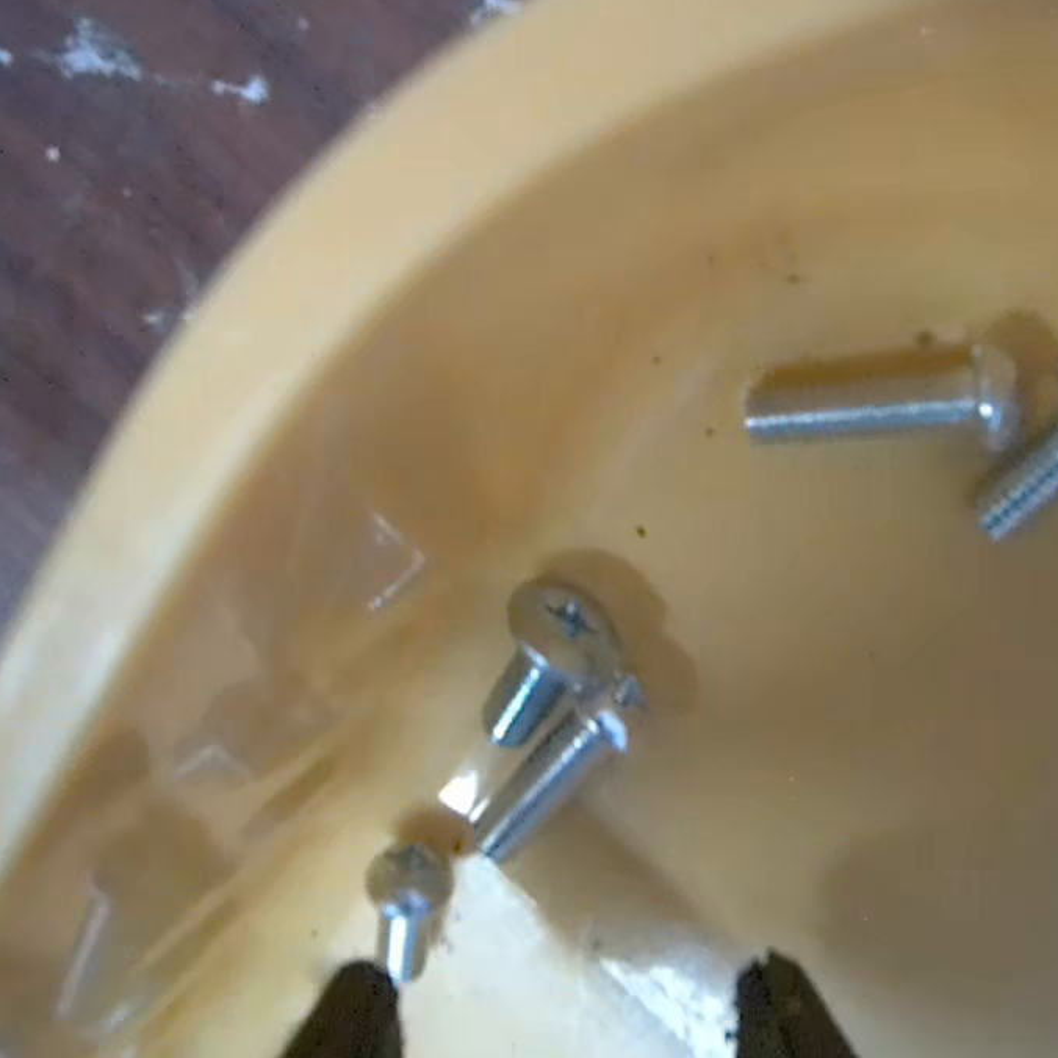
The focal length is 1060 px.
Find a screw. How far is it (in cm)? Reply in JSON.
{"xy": [961, 388], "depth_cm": 9.6}
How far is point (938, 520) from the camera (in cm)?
10.1
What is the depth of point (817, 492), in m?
0.10
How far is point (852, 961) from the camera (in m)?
0.11
